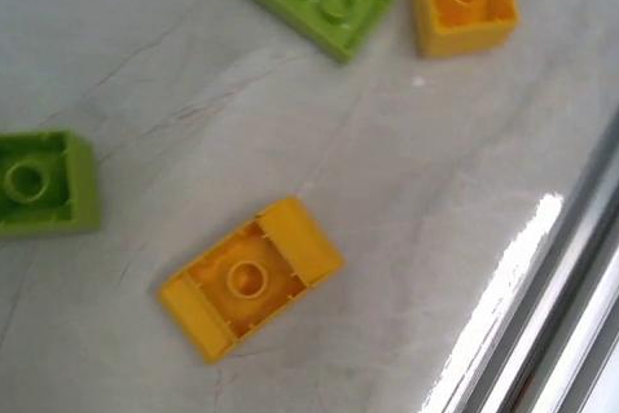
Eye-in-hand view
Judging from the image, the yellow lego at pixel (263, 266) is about 0.057 meters long.
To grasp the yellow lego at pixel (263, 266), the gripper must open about 0.031 meters.
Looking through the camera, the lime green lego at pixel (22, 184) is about 0.167 meters away.
